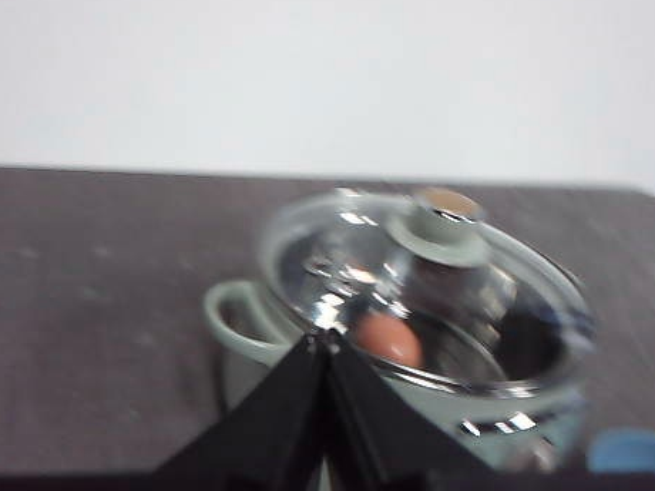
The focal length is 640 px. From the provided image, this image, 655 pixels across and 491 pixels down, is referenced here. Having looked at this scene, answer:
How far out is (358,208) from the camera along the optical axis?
20.50 inches

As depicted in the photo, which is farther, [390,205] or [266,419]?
[390,205]

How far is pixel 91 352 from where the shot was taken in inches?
20.12

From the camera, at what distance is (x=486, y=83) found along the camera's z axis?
37.80 inches

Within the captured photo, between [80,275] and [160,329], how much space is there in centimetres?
10.4

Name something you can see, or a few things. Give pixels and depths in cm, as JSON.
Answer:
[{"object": "brown egg", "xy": [390, 338], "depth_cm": 46.2}]

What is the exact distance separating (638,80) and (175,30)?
0.763m

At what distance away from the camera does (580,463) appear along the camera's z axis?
1.720 ft

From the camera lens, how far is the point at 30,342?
0.505 m

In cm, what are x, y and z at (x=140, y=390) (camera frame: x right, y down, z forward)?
(-13.9, 10.8, 48.6)

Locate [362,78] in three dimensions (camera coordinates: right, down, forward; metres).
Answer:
(0.048, -0.230, 0.881)

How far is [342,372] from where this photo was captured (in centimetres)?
10.9

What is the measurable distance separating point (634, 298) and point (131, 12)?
26.66 inches

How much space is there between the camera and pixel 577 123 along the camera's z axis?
1.071 m

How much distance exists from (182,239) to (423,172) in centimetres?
45.7

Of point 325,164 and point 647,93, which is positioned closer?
point 325,164

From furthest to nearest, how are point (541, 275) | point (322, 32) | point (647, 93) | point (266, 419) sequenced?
point (647, 93), point (322, 32), point (541, 275), point (266, 419)

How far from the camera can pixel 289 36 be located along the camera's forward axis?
0.810 m
